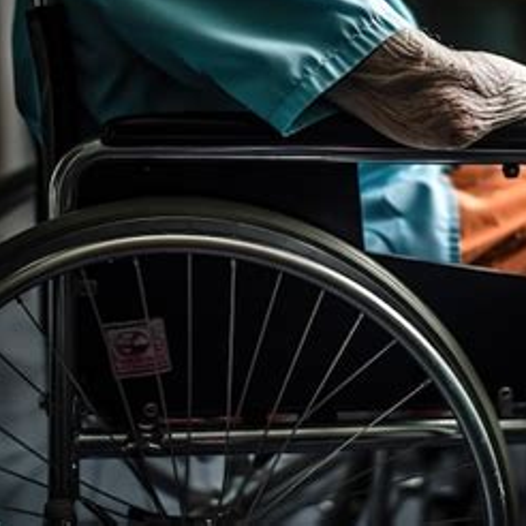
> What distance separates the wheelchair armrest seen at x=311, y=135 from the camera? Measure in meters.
Approximately 1.735 meters.
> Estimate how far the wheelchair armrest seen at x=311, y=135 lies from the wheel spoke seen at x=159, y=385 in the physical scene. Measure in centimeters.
Around 25.5 centimeters.
